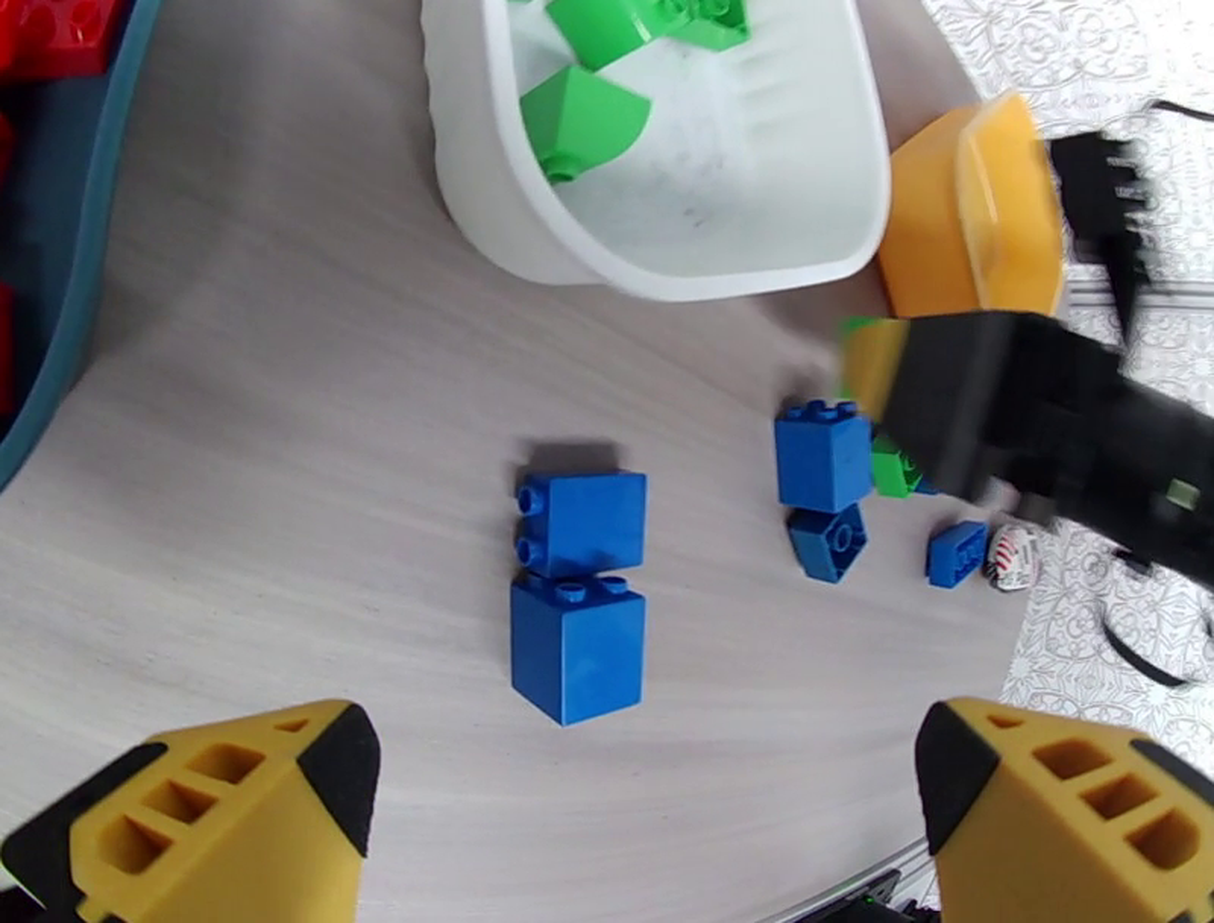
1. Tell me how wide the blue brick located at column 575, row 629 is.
around 4.3 centimetres
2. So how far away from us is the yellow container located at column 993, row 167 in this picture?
around 41.7 centimetres
